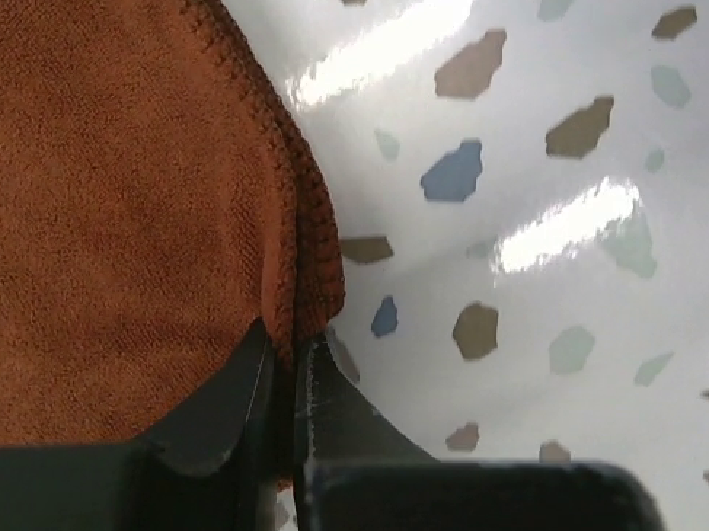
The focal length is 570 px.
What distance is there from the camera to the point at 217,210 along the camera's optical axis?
0.14 meters

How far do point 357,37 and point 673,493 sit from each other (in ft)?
0.48

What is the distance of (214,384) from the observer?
99mm

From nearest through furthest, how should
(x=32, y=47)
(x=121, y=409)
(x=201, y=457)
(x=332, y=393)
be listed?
(x=201, y=457) < (x=332, y=393) < (x=32, y=47) < (x=121, y=409)

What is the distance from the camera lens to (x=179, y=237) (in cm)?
14.3

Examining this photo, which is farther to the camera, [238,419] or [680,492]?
[680,492]

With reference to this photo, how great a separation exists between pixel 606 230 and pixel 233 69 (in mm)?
101

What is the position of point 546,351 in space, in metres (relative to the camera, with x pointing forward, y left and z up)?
(0.153, -0.050, -0.023)

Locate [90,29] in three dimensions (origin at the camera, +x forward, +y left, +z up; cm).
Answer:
(13.2, 6.5, 5.8)

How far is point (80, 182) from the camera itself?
5.53 inches

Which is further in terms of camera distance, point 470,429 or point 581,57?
point 470,429

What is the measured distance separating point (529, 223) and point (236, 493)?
0.378ft

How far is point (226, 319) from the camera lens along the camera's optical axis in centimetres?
14.7

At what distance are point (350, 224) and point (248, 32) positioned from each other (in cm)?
5.6

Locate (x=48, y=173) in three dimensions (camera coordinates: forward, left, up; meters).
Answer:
(0.140, 0.079, 0.024)

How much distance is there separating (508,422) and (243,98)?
0.362 ft

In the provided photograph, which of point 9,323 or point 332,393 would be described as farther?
point 9,323

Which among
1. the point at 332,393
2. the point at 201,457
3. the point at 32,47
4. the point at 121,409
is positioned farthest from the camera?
the point at 121,409

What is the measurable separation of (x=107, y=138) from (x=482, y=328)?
4.28 inches

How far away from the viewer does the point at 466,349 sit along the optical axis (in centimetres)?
15.5

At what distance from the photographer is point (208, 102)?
5.32 inches

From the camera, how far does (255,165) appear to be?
13.6 centimetres

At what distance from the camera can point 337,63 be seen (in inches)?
5.54
